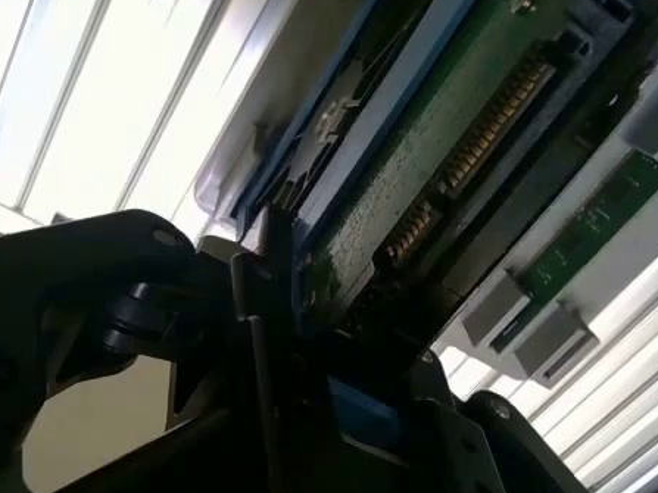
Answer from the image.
Looking at this photo, is the point at column 496, row 374 or the point at column 383, row 167 farther from where the picture was taken? the point at column 496, row 374
Work out how far the disk at column 440, row 156 is from the camera's viewpoint. (in inches) 4.3 in
For this image, is the point at column 100, row 177 less than 6 in away from the camera? no
